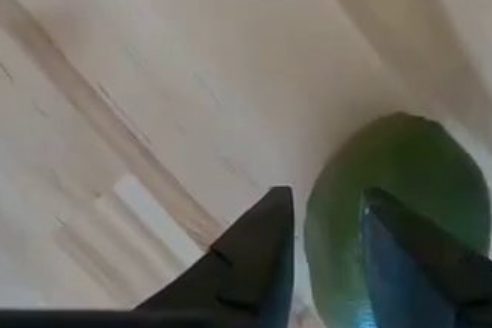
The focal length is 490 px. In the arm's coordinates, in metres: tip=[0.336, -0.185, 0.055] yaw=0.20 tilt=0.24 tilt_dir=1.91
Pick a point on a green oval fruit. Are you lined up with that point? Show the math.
Green oval fruit: at (403, 158)
Spot straight below the gripper: (326, 179)
Gap right in the picture ≈ 0.021 m
Gap up in the picture ≈ 0.008 m
Picture right, in the arm's axes = (cos(yaw), sin(yaw)) = (cos(0.20), sin(0.20)) = (0.980, 0.199)
Picture up, in the arm's axes = (-sin(yaw), cos(yaw)) = (-0.199, 0.980)
Move = gap right × picture right + gap up × picture up = 0.021 × (0.980, 0.199) + 0.008 × (-0.199, 0.980) = (0.019, 0.012) m
Goal = tip + move = (0.336, -0.185) + (0.019, 0.012) = (0.355, -0.173) m
Length of the move = √(0.019² + 0.012²) = 0.022 m
Lined up (within 0.02 m)? 0.022 ≥ 0.02, so no
